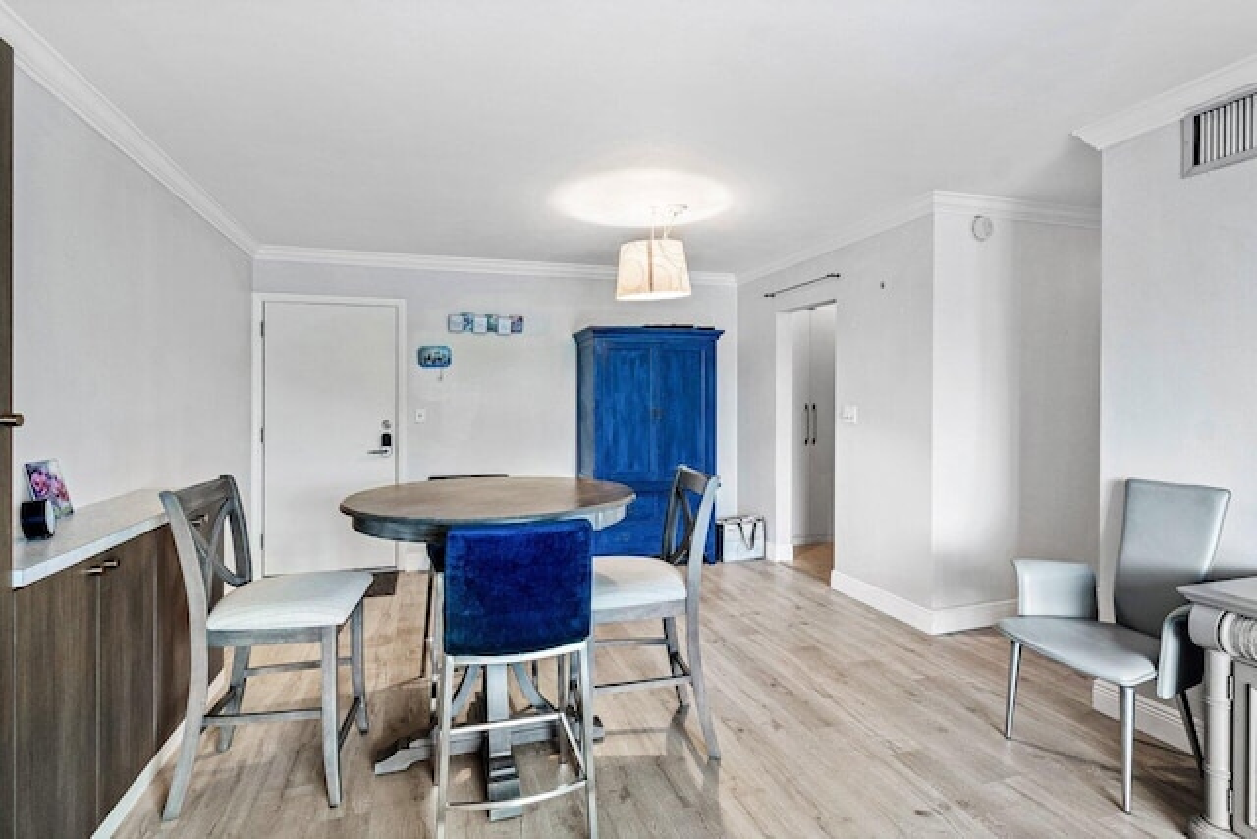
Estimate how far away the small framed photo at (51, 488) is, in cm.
202.5
